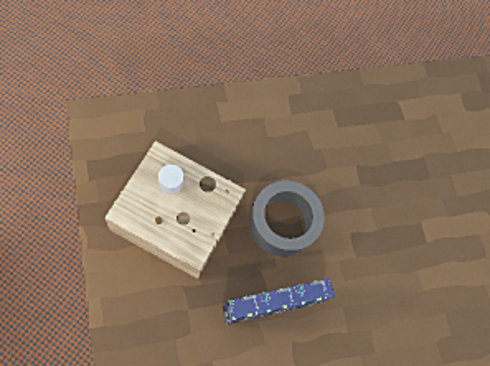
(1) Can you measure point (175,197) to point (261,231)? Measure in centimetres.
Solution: 13.8 centimeters
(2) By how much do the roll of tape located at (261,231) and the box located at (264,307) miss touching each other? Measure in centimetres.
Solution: 5.5 centimeters
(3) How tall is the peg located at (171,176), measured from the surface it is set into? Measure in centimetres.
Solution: 2.6 centimeters
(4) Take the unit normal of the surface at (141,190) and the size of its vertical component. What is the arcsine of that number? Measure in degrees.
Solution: 90°
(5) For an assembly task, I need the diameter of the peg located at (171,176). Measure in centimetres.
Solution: 3.6 centimeters
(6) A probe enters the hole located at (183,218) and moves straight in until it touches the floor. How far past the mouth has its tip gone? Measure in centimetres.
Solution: 1.5 centimeters
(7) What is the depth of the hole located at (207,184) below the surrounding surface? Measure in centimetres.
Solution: 3.3 centimeters
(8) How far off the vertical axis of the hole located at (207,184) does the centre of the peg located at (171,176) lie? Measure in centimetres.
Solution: 5.5 centimeters
